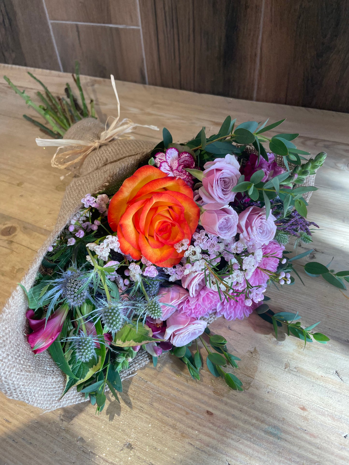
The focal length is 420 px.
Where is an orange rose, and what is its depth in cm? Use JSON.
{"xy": [153, 215], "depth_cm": 41.0}
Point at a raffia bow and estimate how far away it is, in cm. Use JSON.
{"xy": [90, 146], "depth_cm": 60.2}
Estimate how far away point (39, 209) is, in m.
0.62
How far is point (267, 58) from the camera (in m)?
0.74
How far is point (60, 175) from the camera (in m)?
0.67
